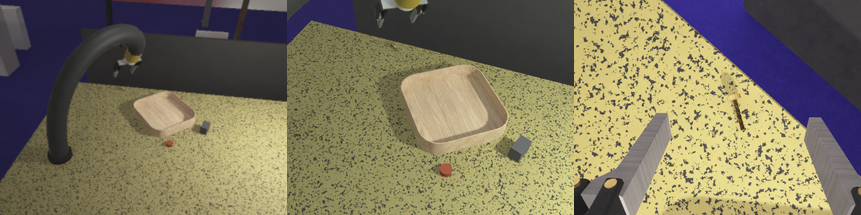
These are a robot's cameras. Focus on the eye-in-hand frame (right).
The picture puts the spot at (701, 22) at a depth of 1008 mm.
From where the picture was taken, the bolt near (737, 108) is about 232 mm away.
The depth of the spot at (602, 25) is 266 mm.
